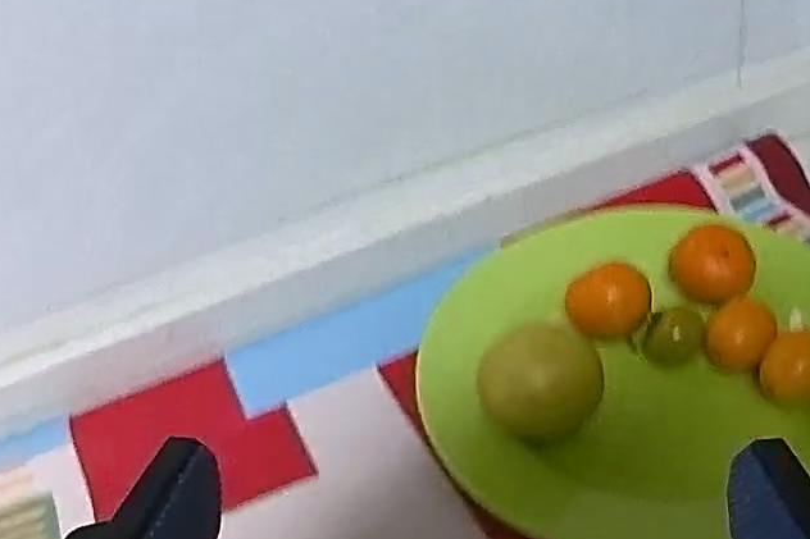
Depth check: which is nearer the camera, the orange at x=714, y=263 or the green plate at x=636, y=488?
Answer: the green plate
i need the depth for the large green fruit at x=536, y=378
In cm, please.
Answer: 30.4 cm
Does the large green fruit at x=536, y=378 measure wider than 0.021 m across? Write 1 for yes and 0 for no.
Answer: 1
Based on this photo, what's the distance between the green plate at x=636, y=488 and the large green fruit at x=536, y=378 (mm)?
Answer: 61 mm
